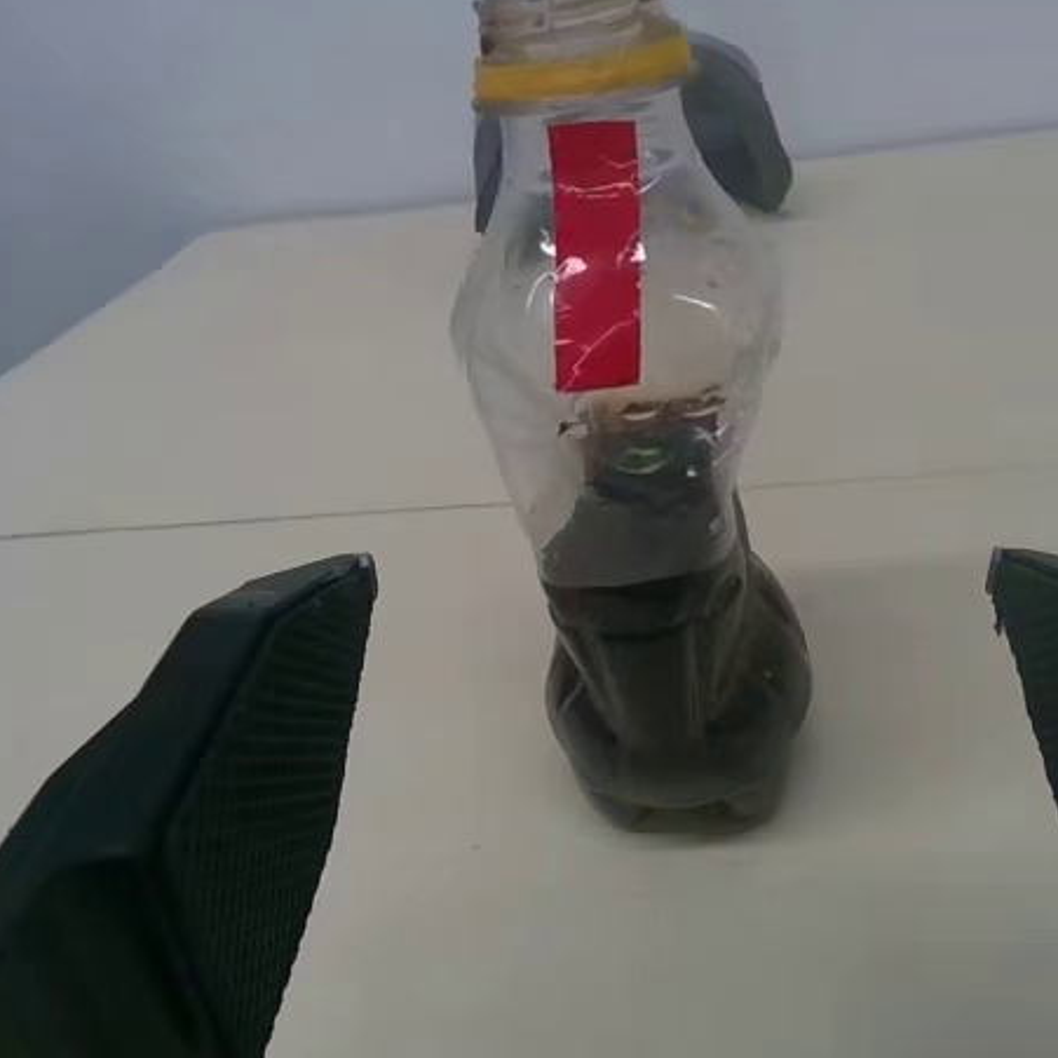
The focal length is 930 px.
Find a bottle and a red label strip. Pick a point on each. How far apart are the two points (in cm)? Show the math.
Bottle: pixel (615, 320), depth ≈ 12.5 cm
Red label strip: pixel (594, 156), depth ≈ 12.1 cm
Difference across the image ≈ 2.1 cm
Depth difference = 12.5 - 12.1 = 0.4 cm
Straight-line distance = sqrt(difference across the image^2 + depth difference^2) = sqrt(2.1^2 + 0.4^2) = 2.1 cm
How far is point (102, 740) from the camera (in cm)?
6.3
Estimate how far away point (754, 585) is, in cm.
17.0
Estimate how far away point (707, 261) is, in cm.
13.0
